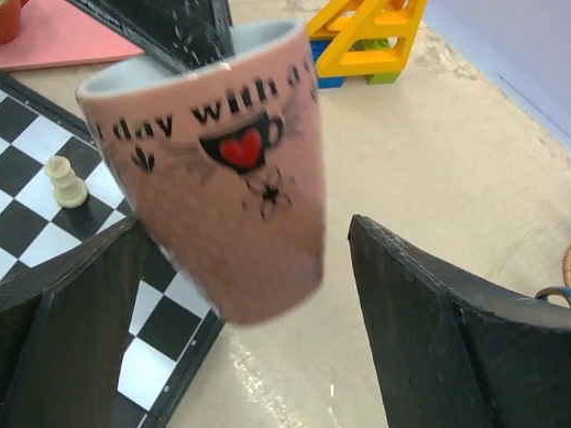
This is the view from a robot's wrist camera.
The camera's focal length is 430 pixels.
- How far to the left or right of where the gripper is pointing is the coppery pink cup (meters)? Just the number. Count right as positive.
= -0.008
